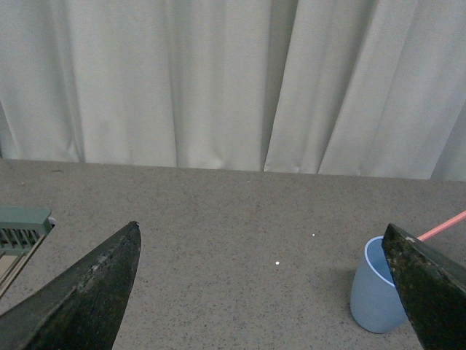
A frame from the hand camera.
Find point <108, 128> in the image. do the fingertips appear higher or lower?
lower
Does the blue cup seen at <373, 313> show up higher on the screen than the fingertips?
no
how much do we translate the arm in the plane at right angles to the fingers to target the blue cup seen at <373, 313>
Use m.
0.155 meters right, 0.240 meters down
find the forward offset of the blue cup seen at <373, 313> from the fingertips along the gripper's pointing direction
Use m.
0.136 meters
